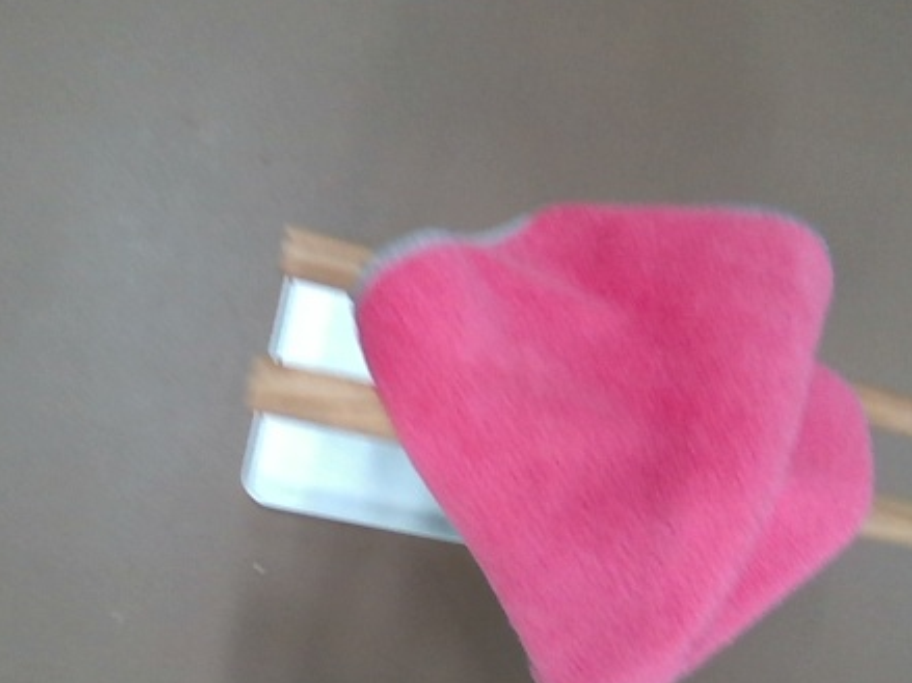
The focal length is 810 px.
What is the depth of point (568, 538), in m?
0.187
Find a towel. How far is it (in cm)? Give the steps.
Pixel: (609, 395)
Edges: (566, 205), (704, 663)
Apparent size = √((704 - 566)² + (663 - 205)²) = 478 px
Physical size ≈ 12.5 cm
Distance from the camera = focal length · physical size / apparent size = 810 · 12.5 / 478 = 21.2 cm
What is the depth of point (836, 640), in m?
0.386
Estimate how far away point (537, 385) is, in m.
0.192
